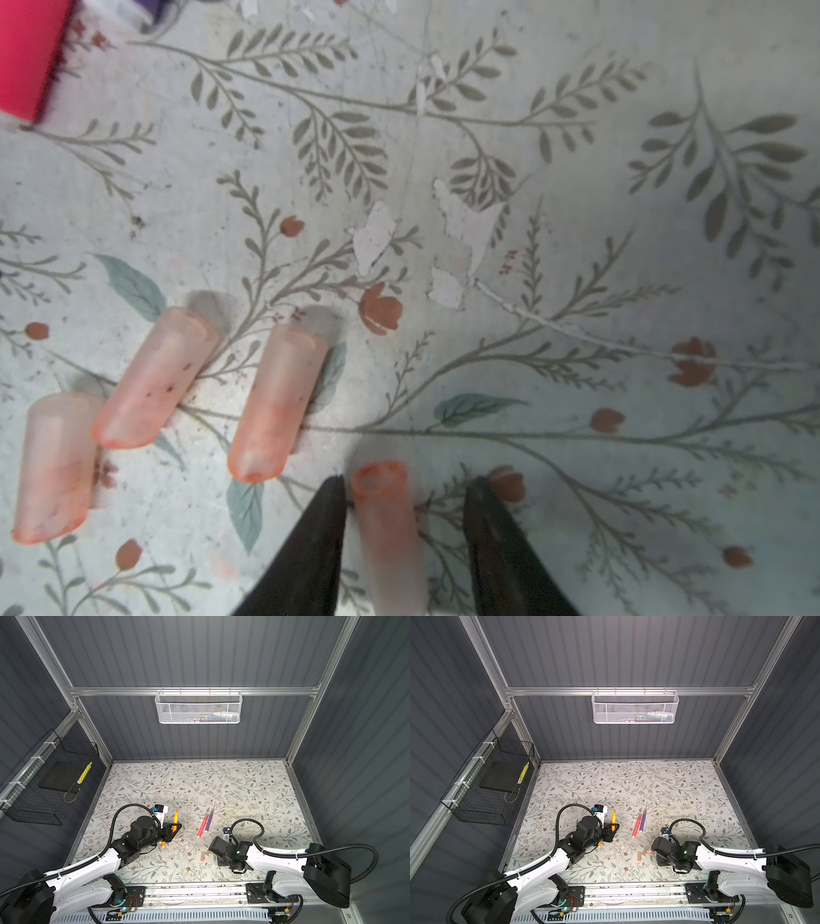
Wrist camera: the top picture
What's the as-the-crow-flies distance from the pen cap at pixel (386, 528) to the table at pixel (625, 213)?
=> I get 9.7 centimeters.
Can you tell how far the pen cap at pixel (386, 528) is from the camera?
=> The pen cap at pixel (386, 528) sits about 9.1 centimeters away.
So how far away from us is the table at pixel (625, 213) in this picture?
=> Roughly 8.6 centimeters from the viewpoint.
